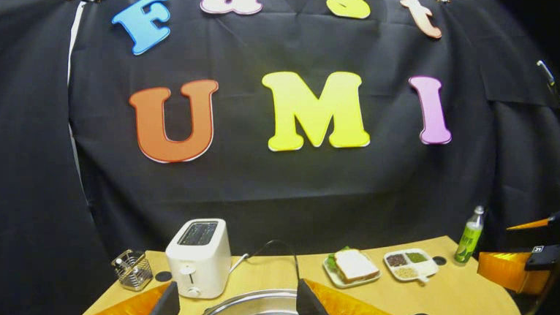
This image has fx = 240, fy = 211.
From this vantage point, how far off is the surface at (88, 101) (metres)? Digits only.
0.622
What's the z-distance of the surface at (411, 103) from the camera (metres)? Digits only.
0.742
Find the depth of the surface at (233, 51). [metres] Digits only.
0.686
is the surface at (278, 214) more distant from the lens than the surface at (251, 268)
Answer yes or no.
Yes.
What's the camera's distance to the surface at (224, 196) (metres)? Digits only.
0.722
The surface at (69, 241) — depth (metres)? Digits only.
0.491
